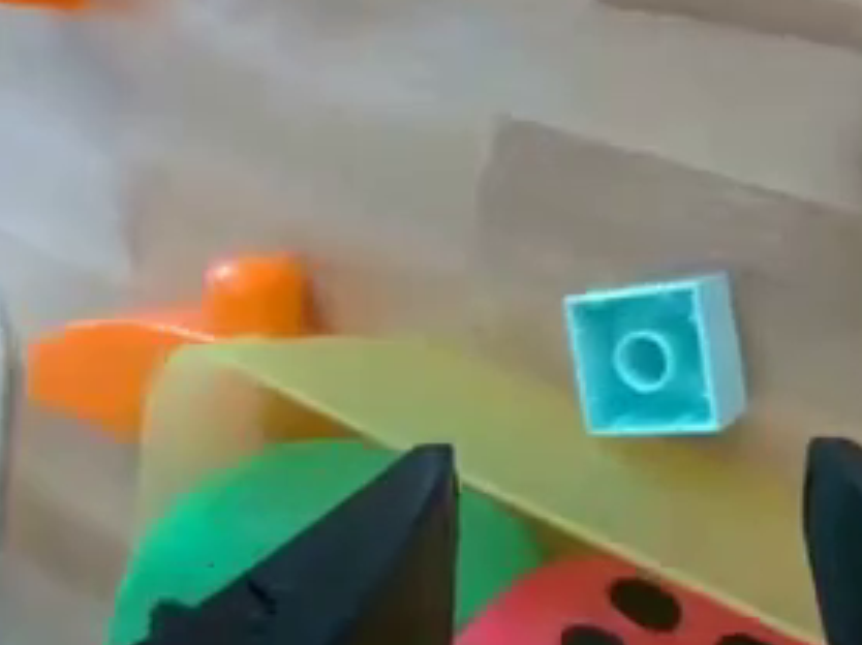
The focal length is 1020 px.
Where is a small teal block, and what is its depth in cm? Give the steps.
Location: (655, 336)
Edge pixels: (578, 372), (738, 350)
Size in the image = √((738 - 578)² + (372 - 350)²) = 162 px
Physical size ≈ 3.5 cm
Distance = focal length × physical size / size in the image = 1020 × 3.5 / 162 = 22.0 cm
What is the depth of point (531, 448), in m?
0.222
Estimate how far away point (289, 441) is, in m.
0.234
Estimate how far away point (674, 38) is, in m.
0.226
